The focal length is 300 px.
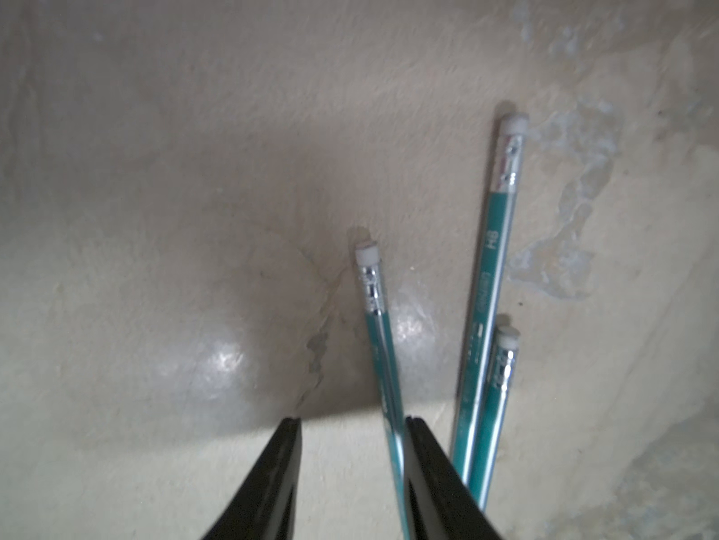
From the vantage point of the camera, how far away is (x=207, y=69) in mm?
69

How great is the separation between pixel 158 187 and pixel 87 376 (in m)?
0.056

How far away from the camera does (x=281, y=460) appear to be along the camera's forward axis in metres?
0.076

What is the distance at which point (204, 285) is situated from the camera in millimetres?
82

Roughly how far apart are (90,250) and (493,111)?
109 mm

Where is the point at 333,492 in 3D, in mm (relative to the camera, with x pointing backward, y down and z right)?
(-108, 73, -9)

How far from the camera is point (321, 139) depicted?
0.248ft

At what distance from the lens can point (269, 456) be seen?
7.7 centimetres

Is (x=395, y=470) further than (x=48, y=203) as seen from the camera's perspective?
Yes

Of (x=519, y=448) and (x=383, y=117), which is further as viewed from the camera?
(x=519, y=448)

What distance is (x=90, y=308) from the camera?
3.17 inches

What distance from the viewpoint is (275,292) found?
0.085m

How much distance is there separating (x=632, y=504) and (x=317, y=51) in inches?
7.87

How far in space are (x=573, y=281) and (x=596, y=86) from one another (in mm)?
52

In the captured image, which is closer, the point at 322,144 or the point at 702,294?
the point at 322,144

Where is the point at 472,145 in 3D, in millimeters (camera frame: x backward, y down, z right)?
(-80, -31, 30)

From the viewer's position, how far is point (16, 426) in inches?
3.45

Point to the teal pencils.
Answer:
[496, 261]
